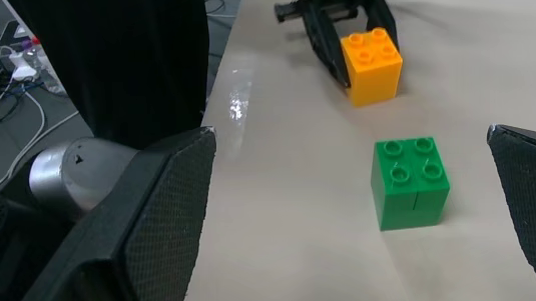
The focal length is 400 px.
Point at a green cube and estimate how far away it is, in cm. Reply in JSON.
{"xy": [411, 185], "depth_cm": 17.9}
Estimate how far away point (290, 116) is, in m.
0.258
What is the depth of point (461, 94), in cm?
26.2
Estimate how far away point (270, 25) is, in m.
0.330
